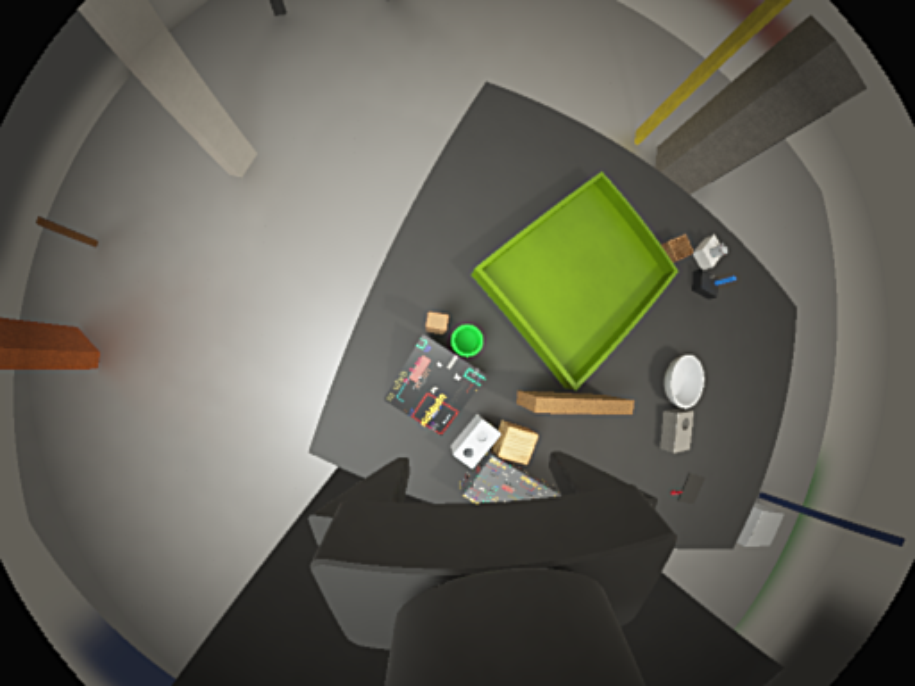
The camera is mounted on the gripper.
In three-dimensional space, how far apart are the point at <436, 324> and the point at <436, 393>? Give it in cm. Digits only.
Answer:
11.7
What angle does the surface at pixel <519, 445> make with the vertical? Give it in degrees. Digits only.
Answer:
90
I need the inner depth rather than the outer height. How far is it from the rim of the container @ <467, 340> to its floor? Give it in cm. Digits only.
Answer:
3.9
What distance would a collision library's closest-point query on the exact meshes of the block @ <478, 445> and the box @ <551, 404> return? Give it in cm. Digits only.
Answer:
5.6
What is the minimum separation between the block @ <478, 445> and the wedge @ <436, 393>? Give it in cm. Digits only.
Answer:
2.3
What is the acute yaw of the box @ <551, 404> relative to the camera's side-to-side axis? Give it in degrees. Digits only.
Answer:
5
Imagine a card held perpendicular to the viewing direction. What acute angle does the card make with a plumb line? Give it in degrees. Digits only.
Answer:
84
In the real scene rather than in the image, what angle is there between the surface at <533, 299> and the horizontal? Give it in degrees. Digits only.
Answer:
0
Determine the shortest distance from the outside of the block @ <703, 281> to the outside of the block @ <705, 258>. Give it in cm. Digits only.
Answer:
1.8
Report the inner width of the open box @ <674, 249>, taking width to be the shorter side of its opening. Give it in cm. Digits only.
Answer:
4.1
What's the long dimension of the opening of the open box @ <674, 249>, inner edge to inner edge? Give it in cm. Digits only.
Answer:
6.7
